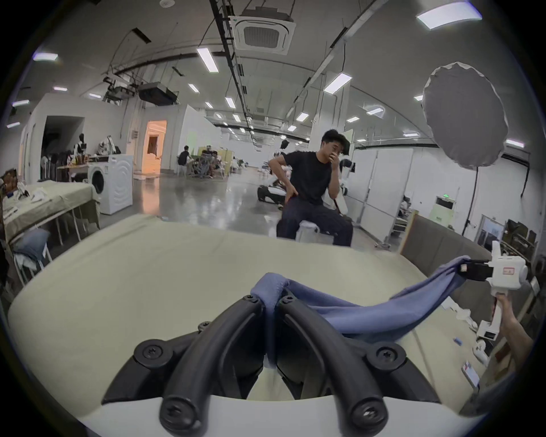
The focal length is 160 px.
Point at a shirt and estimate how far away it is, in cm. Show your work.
Pixel: (311, 176)
Edge pixels: (308, 151), (308, 201)
Size in the image = 201 - 151 = 50 px
Actual size ≈ 43.6 cm
Distance = focal length × actual size / size in the image = 160 × 43.6 / 50 = 139.5 cm
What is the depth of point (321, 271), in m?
0.687
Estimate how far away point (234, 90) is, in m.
5.357
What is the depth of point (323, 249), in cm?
91.6
